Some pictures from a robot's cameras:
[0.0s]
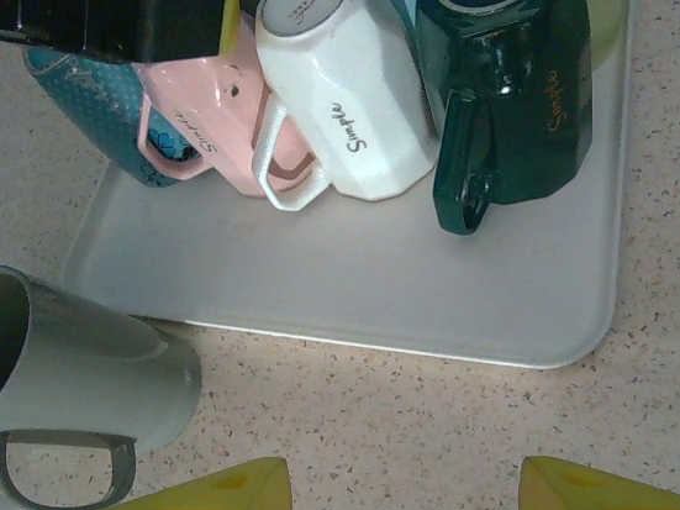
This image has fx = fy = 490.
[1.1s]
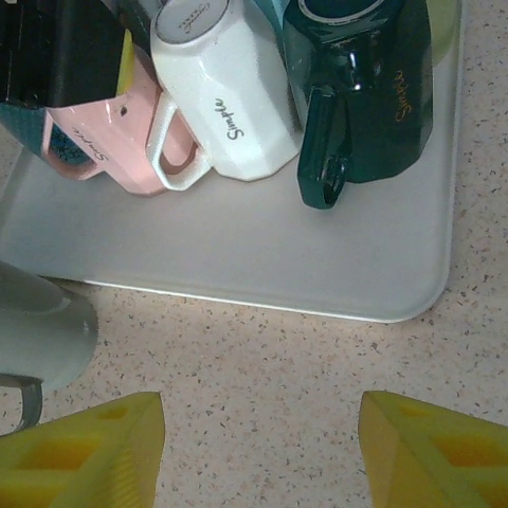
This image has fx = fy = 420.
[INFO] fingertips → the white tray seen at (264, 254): 7.7 inches
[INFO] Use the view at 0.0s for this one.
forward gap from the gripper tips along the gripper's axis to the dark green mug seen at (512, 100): 6.2 inches
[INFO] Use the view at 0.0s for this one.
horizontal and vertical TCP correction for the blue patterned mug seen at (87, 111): 7.9 inches left, then 1.8 inches up
